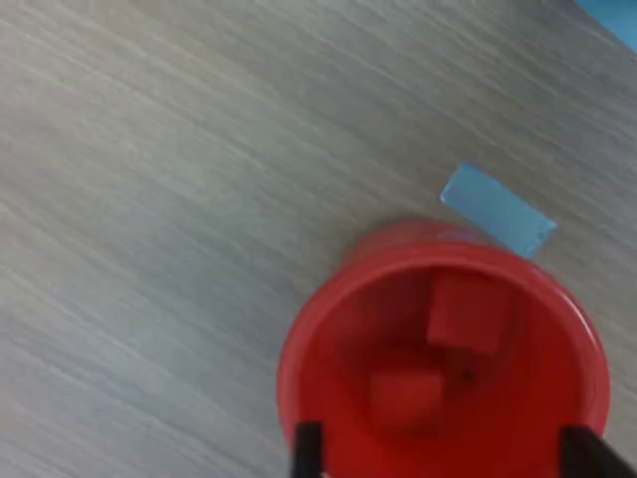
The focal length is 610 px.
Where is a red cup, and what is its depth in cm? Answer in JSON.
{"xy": [443, 363], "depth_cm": 24.5}
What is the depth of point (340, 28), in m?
0.226
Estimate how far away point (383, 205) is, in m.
0.240
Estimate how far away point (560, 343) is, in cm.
18.7
